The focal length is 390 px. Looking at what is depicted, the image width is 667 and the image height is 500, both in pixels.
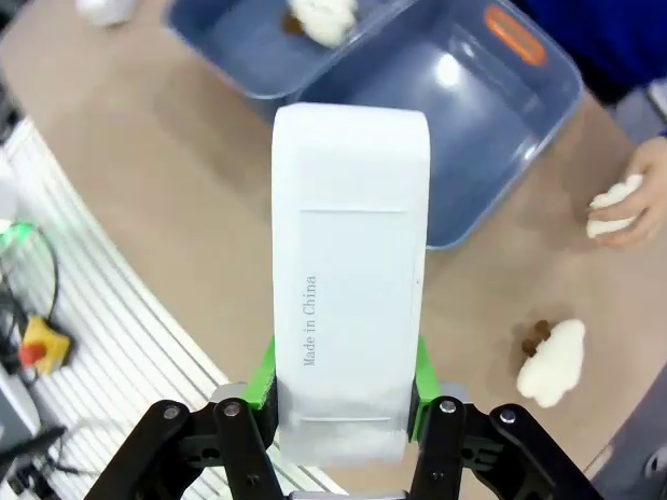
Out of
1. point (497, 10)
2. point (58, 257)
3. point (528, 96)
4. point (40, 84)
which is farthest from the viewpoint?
point (58, 257)

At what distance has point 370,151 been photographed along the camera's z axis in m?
0.10

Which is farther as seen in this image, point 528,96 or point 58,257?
point 58,257

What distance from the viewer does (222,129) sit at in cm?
43.7

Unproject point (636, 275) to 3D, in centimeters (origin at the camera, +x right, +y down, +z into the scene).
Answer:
(40.1, 3.3, 40.9)

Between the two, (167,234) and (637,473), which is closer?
(167,234)

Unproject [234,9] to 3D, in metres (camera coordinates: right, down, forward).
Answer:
(-0.130, -0.315, 0.435)

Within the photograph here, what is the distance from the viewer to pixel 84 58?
455mm

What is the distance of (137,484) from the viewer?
7.1 cm

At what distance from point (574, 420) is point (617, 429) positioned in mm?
85

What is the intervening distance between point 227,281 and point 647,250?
54.4 centimetres

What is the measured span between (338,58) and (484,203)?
19.6 cm

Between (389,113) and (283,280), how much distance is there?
0.186 feet

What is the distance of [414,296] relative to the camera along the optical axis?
11.2 centimetres

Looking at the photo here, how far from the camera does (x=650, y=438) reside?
1.11 meters

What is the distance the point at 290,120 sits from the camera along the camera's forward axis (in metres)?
0.10

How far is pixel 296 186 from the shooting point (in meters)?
0.10

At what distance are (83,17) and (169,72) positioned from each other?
24.0 centimetres

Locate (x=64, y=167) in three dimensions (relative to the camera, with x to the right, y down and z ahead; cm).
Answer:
(-37.2, -11.4, 44.4)

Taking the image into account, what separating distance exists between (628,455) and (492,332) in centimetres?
145.4

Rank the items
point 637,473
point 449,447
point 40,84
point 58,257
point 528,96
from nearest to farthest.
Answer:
point 449,447 → point 528,96 → point 40,84 → point 58,257 → point 637,473

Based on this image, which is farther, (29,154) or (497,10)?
(29,154)

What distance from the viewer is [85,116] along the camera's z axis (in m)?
0.45
